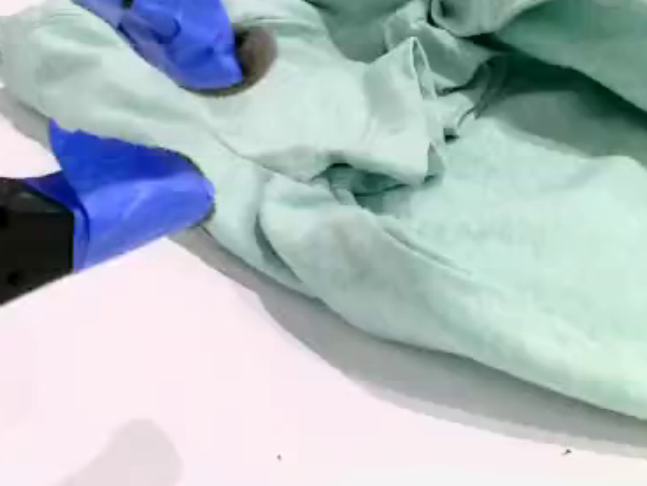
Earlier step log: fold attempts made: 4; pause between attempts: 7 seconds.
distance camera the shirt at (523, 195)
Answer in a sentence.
Looking through the camera, the shirt at (523, 195) is about 18.9cm away.
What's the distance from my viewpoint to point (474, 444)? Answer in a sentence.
Point (474, 444) sits 13.8cm from the camera.
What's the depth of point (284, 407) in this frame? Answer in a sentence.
The picture puts point (284, 407) at a depth of 14.4cm.
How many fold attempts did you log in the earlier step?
4 attempts
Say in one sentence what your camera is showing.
A gripper with blue-covered fingertips is at the edge of a rumpled pale green garment on a white surface.
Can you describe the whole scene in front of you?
A pale mint-green garment lies bunched and wrinkled across a white surface, casting a soft grey shadow along its lower edge. Two gripper fingers wrapped in bright blue material reach in from the left and top, close to the fabric. A couple of tiny dark specks are visible on the bare surface below.
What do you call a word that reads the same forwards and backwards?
A palindrome
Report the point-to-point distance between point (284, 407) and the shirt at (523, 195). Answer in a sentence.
The distance from point (284, 407) to the shirt at (523, 195) is 8.6cm.
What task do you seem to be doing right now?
I seem to be handling a piece of clothing, perhaps to fold or straighten it.
